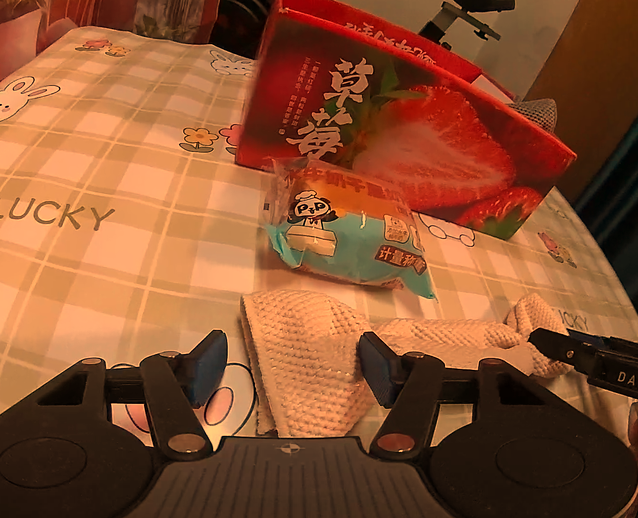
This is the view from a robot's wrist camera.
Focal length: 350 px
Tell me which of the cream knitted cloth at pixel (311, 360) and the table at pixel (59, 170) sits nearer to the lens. cream knitted cloth
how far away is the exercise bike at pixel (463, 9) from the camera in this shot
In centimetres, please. 81.9
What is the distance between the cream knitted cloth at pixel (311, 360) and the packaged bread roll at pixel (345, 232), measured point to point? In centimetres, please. 7.9
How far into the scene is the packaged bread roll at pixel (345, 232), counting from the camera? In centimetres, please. 20.4
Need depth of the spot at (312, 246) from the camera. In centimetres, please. 19.9
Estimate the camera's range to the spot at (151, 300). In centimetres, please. 17.4
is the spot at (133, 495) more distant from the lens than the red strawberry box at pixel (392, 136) No.
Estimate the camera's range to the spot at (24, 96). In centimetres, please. 23.4
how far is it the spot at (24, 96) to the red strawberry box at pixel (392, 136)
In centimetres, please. 35.7
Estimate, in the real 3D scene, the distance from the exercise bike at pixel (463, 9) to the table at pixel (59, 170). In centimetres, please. 112.5
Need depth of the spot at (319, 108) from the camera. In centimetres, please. 24.0
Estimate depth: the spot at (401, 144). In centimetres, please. 26.8
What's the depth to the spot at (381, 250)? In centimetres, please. 21.4
